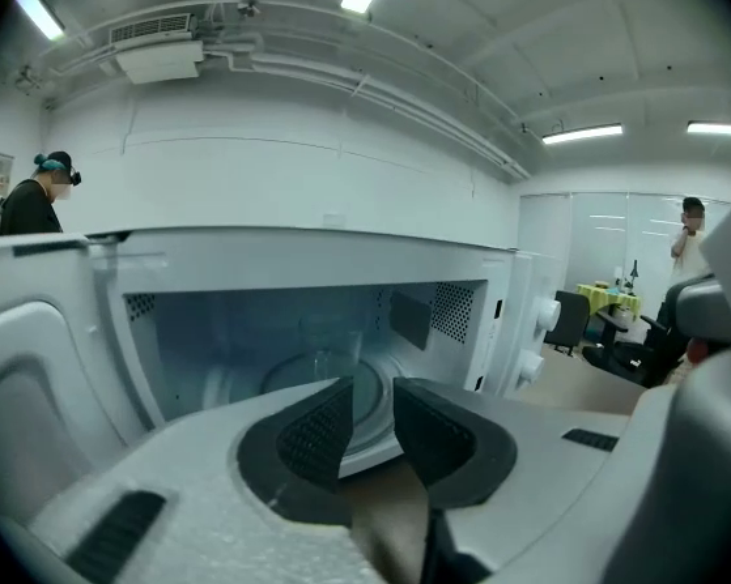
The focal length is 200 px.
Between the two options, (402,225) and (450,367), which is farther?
(402,225)

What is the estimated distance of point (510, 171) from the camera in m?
2.854

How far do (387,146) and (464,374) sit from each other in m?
2.858

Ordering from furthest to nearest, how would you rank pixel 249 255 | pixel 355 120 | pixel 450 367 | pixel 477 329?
pixel 355 120 → pixel 450 367 → pixel 477 329 → pixel 249 255

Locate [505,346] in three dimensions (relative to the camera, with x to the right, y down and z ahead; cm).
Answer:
(16.7, 6.8, 20.3)

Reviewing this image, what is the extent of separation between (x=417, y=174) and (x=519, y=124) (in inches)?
95.51

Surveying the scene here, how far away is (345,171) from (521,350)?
246.8 centimetres

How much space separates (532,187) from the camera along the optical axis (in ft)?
9.684

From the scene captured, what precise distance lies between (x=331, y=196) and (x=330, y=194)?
34 millimetres

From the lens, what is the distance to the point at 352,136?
6.634ft

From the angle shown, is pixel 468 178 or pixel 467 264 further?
pixel 468 178

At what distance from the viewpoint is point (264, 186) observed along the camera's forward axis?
1.806 m

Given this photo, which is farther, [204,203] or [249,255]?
[204,203]

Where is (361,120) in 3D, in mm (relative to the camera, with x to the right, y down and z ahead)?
(-71, -2170, 2007)

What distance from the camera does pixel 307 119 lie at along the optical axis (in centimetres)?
177.4

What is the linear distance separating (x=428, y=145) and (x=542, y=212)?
104.86 inches

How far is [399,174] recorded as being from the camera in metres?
2.382

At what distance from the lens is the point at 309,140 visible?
1.852 metres

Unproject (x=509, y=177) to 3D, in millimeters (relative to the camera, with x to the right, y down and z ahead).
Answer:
(3212, -2563, 3385)

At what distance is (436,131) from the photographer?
8.025 feet

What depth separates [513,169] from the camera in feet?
9.059

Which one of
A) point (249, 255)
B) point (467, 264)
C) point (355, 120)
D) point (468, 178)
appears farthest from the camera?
point (468, 178)

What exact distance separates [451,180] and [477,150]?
2.235 feet
